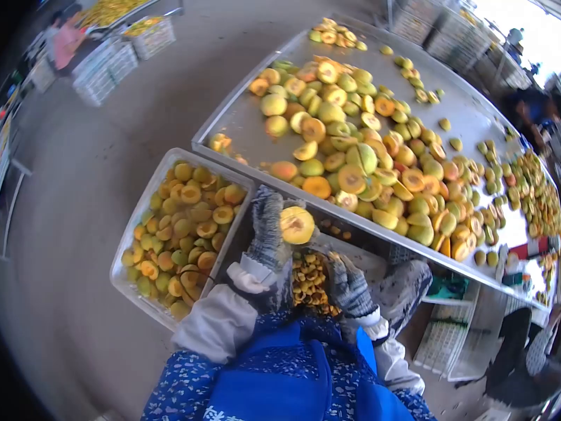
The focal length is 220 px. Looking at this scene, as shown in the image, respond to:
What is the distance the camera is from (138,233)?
64.5 centimetres

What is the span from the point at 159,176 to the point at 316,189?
560 millimetres

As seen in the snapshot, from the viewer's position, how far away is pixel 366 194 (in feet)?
1.514

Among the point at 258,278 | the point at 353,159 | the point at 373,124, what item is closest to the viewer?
the point at 258,278

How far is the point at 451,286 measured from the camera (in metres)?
0.575

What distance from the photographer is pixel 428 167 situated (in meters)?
0.516

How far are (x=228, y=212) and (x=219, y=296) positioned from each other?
0.361 meters

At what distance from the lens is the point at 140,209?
65.2cm

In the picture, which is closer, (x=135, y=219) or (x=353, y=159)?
(x=353, y=159)

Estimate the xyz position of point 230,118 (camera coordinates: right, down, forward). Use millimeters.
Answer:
(-146, -258, 564)

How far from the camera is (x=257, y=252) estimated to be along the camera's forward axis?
33.9 centimetres

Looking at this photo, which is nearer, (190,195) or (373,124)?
(373,124)

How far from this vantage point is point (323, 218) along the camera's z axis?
0.930 meters

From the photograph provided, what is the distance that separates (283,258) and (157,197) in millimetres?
565

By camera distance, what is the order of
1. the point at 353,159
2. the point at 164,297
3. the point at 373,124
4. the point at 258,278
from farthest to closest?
the point at 164,297 > the point at 373,124 > the point at 353,159 > the point at 258,278

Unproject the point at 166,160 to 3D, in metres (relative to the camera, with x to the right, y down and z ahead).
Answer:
(-0.418, -0.175, 0.688)

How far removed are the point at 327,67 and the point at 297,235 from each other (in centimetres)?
50.5

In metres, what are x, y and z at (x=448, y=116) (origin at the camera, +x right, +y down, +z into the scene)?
(0.697, -0.396, 0.638)

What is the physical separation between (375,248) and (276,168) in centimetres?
58.5

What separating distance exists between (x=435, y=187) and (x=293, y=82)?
0.509m

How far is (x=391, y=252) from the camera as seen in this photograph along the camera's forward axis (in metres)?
0.874

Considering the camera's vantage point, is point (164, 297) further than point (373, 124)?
Yes

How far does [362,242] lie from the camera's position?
86.2cm
